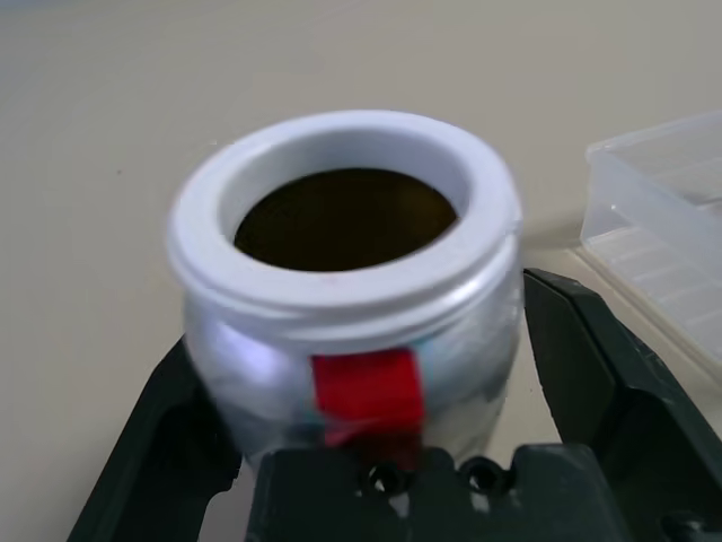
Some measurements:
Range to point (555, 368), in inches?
approx. 3.9 inches
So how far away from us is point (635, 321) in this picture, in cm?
approx. 16.9 centimeters
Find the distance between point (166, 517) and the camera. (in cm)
approx. 7.3 centimeters
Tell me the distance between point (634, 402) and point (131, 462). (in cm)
approx. 8.1 centimeters
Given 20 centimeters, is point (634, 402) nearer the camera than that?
yes
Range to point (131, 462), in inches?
approx. 2.7 inches
